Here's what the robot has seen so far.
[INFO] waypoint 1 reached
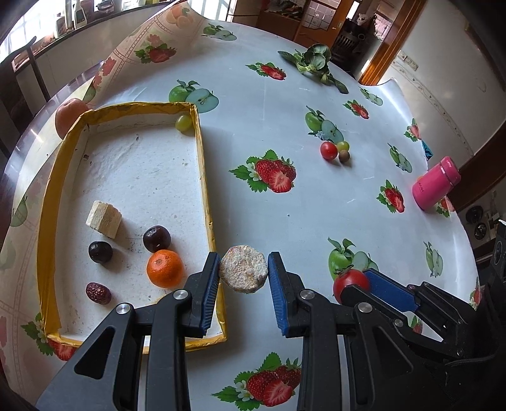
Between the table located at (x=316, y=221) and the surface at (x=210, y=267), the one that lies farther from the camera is the table located at (x=316, y=221).
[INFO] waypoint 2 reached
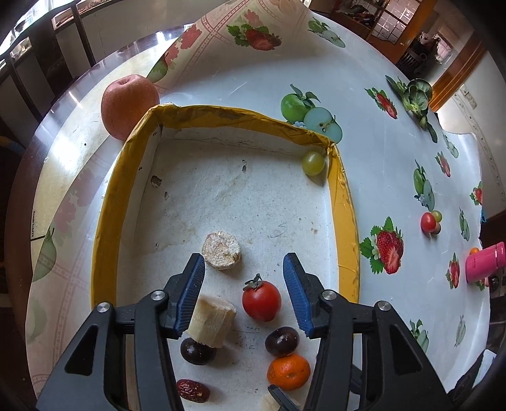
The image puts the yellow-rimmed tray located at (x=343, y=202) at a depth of 16cm.
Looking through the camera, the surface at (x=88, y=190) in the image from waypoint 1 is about 19cm away.
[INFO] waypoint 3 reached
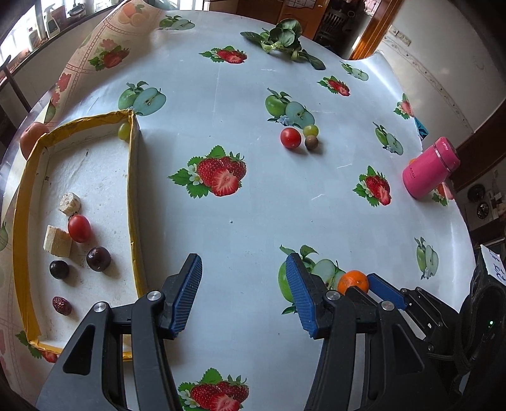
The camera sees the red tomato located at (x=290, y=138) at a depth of 25cm.
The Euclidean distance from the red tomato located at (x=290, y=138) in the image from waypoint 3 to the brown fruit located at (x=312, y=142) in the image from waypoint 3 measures 4cm.
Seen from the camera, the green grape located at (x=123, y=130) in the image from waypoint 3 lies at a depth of 21cm.
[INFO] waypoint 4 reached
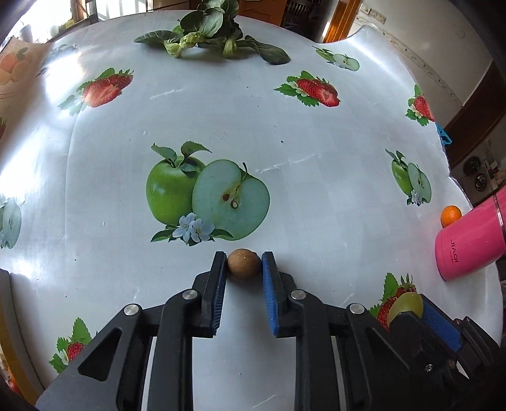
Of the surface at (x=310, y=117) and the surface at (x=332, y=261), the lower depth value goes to the surface at (x=332, y=261).
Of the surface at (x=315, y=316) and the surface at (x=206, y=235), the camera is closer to the surface at (x=315, y=316).
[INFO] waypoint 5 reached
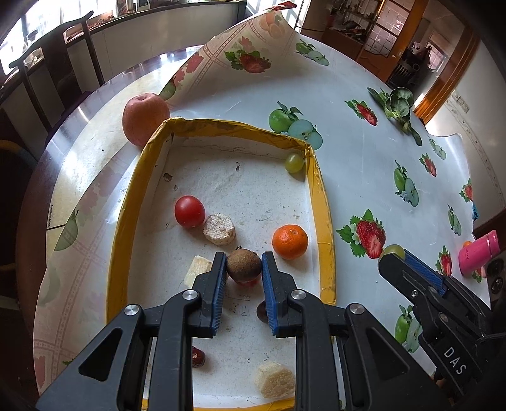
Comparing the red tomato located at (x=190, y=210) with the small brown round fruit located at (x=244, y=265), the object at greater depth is the red tomato.
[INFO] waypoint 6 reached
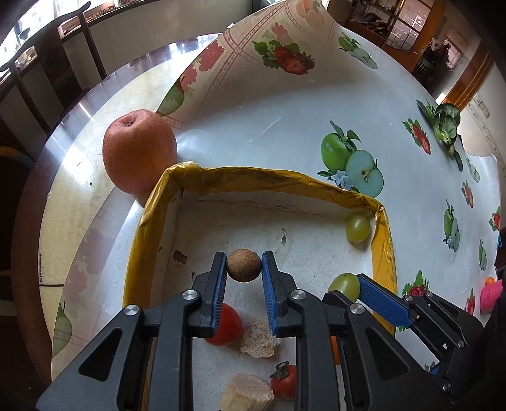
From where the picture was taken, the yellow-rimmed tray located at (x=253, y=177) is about 14cm away.
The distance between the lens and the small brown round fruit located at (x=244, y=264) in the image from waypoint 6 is 11cm.
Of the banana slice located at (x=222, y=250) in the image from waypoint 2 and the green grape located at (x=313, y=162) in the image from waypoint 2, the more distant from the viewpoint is the green grape.
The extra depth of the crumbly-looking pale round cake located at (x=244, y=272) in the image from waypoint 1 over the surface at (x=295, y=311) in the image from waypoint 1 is 4cm.
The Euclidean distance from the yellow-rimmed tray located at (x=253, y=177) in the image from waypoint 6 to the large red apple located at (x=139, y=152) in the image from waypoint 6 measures 9cm.
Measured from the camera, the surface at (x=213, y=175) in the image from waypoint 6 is 13cm away.
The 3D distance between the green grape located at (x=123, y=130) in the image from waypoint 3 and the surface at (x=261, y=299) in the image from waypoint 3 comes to 27cm.
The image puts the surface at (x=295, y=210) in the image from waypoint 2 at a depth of 18cm.
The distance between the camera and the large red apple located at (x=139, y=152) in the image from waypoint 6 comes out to 12cm.
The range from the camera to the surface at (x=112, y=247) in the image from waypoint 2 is 11cm.
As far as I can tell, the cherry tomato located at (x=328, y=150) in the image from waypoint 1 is 29cm from the camera.
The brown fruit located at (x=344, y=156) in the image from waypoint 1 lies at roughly 30cm from the camera.
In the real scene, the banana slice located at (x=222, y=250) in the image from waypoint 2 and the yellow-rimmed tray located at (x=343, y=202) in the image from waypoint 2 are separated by 11cm, point to point.
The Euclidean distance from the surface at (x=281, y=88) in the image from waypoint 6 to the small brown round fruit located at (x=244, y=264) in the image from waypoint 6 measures 21cm.
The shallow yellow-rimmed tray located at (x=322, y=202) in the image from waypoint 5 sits 19cm from the camera.
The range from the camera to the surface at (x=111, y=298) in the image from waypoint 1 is 15cm.
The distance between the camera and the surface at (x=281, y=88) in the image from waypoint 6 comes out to 21cm.
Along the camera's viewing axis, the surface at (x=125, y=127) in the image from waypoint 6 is 12cm out.
